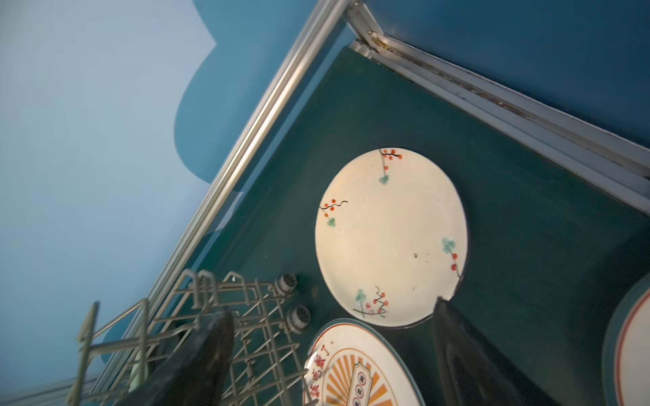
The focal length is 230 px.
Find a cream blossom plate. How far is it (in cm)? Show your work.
Position in the image: (390, 239)
Endpoints: (314, 237), (468, 237)
Size in the image = 468 - 314 = 154 px
Actual size ≈ 19.3 cm
Distance = focal length · actual size / size in the image = 230 · 19.3 / 154 = 28.8 cm
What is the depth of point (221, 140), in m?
0.45
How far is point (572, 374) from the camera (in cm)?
16.7
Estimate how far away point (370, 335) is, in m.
0.25
